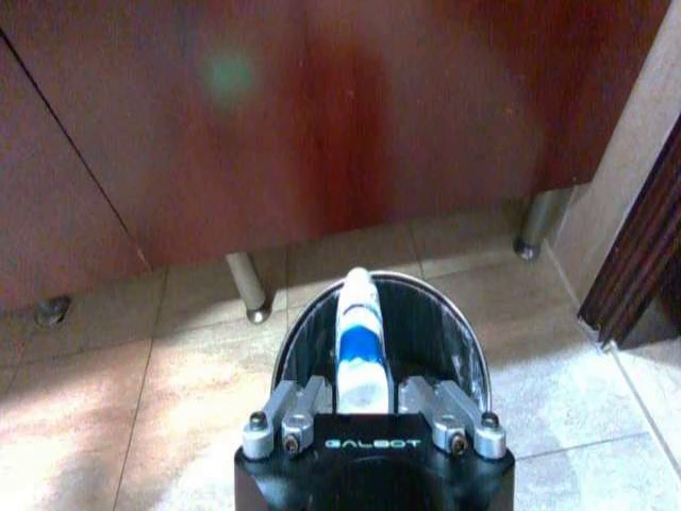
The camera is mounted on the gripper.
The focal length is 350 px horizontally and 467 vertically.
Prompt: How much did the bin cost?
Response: The photo can't tell me that.

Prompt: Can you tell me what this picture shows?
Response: A black gripper marked GALBOT is in front of an open bin with a white-and-blue bottle-like object at it, on a tiled floor beside reddish-brown panels on short legs.

Prompt: Which is more close to camera, the tiled floor at 160,405 or the spot at 397,129? Answer in a sentence.
Response: The spot at 397,129 sits closer.

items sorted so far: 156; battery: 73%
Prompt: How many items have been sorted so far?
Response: 156 items.

Prompt: Distance of the tiled floor at 160,405 relative to the spot at 633,129? Answer in a sentence.
Response: They're about 91.7 cm apart.

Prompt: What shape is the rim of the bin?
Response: Round.

